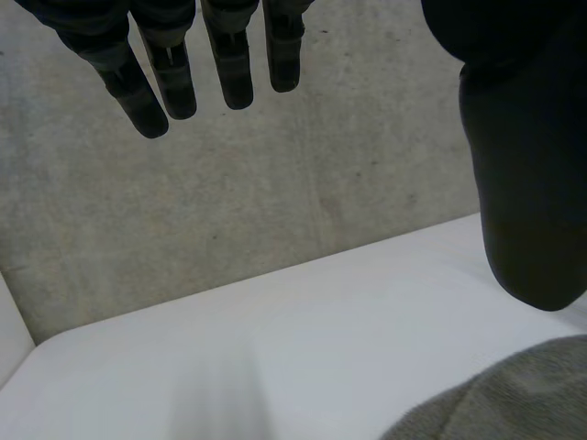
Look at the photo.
(1) Would you say the surface at (430, 408) is behind the surface at (285, 240), depth-wise, from the camera's view?
Solution: no
(2) depth of the surface at (403, 336)
Report lengths in mm. A rough figure will do.
Solution: around 438 millimetres
(3) How far is the surface at (459, 236) from where the picture was taken, in mm? A rough figure will do.
Solution: around 712 millimetres
(4) How far off is the surface at (317, 168) from whoever took this picture, in mm? A rough figure will do.
Solution: around 711 millimetres
(5) Q: distance between the surface at (459, 236) and the surface at (285, 240), in mm? A rough figure will do.
Solution: around 345 millimetres
(6) what is distance of the surface at (430, 40) to the camera
Report lengths in mm. A rough figure will do.
Solution: around 707 millimetres
(7) What's the straight distance from the surface at (430, 408) over to the surface at (403, 336), in mm? A rough figure will do.
Solution: around 118 millimetres
(8) Say the depth of the surface at (205, 196). Report lengths in mm. A rough figure will do.
Solution: around 671 millimetres
